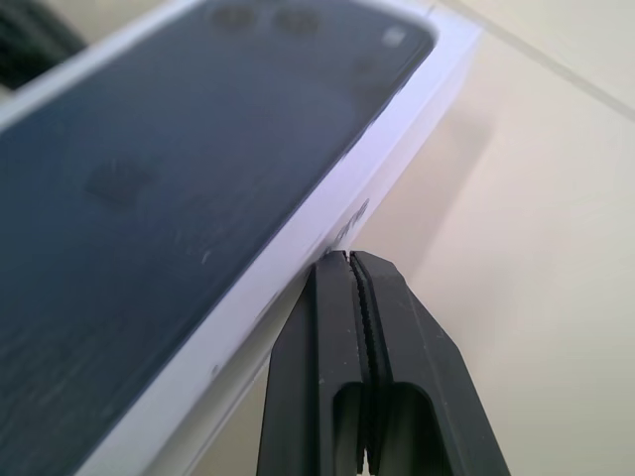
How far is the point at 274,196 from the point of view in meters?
0.089

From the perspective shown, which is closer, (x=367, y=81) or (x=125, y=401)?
(x=125, y=401)

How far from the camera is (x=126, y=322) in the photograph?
0.247ft

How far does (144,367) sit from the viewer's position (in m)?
0.071

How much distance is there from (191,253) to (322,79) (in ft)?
0.194

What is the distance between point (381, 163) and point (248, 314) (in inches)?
1.85

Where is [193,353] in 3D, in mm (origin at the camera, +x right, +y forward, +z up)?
(-22, 73, -22)

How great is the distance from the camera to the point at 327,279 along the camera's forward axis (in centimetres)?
7.6

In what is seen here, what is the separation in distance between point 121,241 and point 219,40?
0.068 meters

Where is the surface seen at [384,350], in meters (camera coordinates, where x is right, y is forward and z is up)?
(0.012, 0.062, -0.018)

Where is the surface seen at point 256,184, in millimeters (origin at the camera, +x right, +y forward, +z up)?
(-13, 91, 12)

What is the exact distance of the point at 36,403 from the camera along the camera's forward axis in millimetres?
68

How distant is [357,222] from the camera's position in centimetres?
10.5

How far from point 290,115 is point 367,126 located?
2.0cm

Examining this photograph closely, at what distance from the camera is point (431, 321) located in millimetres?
69

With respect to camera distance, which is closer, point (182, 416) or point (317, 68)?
point (182, 416)

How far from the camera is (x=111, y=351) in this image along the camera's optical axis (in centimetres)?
7.3

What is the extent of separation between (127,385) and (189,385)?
0.44 inches

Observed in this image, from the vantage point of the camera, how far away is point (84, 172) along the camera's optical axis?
0.091 metres

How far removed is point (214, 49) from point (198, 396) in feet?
0.307
